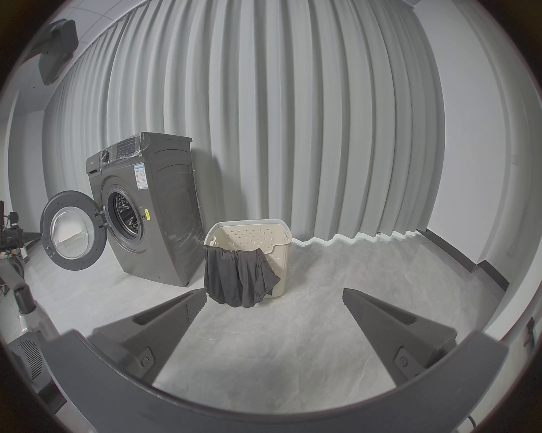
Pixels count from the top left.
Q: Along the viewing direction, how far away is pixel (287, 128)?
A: The camera is separated from pixel (287, 128) by 885 mm.
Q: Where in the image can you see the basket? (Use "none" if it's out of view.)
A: (249, 236)
